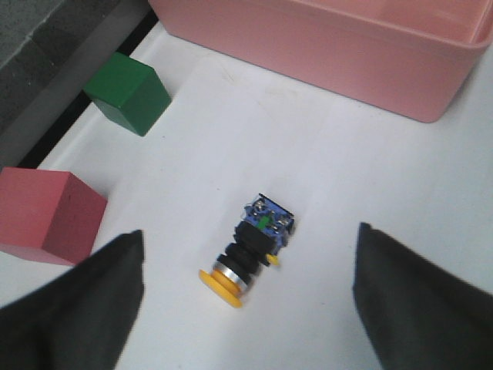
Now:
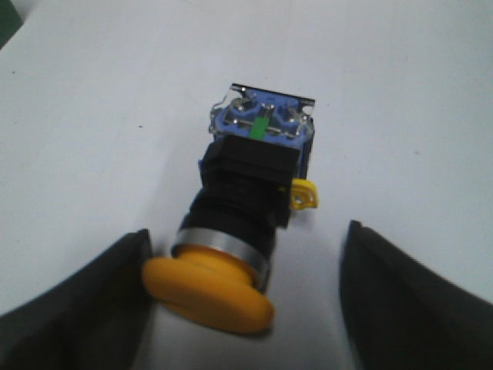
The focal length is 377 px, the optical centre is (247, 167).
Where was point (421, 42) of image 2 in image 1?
[389, 174]
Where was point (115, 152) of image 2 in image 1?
[203, 201]
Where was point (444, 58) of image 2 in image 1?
[397, 190]
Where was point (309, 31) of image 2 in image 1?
[326, 147]
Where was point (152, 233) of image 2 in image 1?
[210, 250]
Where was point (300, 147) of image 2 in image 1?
[277, 239]
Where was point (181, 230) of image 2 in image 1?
[216, 260]
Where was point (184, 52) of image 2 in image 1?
[252, 145]
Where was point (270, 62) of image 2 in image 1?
[296, 165]
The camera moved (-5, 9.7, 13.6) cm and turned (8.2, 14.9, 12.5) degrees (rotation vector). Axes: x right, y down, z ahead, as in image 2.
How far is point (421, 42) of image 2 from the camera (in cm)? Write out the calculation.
Match in image 1: (389, 174)
Lens distortion: small
Without the rotation = (389, 174) rotated by (-8.2, -14.9, -12.5) degrees = (290, 207)
Disparity in y = 207 - 42 = 165 px
Pixels from centre = 207 - 167 = 40 px
Depth = (focal length · move down - pixels from centre · move ahead) / disparity = (377 · 9.7 - 40 · 13.6) / 165 = (3656.9 - 544) / 165 = 3112.9 / 165 = 18.9 cm
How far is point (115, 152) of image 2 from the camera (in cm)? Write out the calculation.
Match in image 1: (203, 201)
Lens distortion: small
Without the rotation = (203, 201) rotated by (-8.2, -14.9, -12.5) degrees = (112, 281)
Disparity in y = 281 - 152 = 129 px
Pixels from centre = 281 - 167 = 114 px
Depth = (focal length · move down - pixels from centre · move ahead) / disparity = (377 · 9.7 - 114 · 13.6) / 129 = (3656.9 - 1550.4) / 129 = 2106.5 / 129 = 16.3 cm
